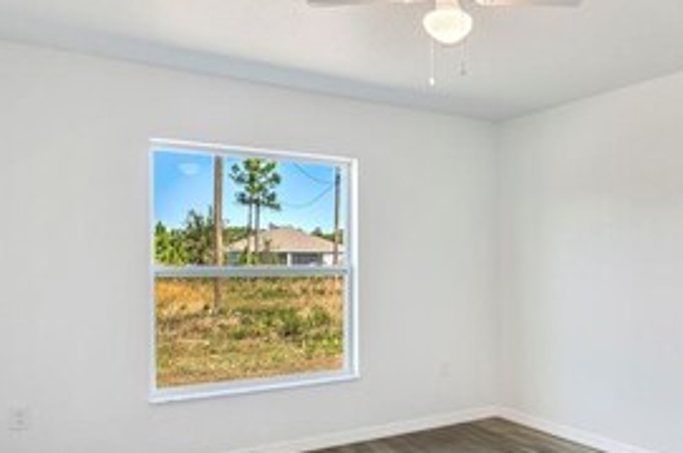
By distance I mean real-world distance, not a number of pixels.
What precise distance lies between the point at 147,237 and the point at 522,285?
2693mm

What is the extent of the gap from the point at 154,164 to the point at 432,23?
8.32 ft

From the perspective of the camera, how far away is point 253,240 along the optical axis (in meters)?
4.77

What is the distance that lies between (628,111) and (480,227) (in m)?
1.66

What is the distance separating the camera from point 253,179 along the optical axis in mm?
4779

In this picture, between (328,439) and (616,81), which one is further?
(328,439)

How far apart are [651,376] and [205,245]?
303 cm

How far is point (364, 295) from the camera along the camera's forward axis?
16.3ft

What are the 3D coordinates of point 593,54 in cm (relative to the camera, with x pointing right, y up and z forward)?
(144, 99, 352)

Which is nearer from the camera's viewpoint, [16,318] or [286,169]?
[16,318]

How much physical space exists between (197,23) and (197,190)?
1.34m

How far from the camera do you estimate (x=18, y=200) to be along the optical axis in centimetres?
414

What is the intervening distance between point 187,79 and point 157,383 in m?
1.90

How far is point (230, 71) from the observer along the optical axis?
440cm

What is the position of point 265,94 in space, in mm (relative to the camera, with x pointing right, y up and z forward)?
(-432, 873, 4660)

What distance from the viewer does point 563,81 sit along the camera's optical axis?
410 centimetres

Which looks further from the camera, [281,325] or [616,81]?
[281,325]

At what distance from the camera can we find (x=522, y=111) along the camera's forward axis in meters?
5.01

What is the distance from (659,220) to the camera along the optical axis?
384 centimetres

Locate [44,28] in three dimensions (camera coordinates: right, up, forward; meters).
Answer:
(-1.41, 0.99, 3.86)

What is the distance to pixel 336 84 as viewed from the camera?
455cm
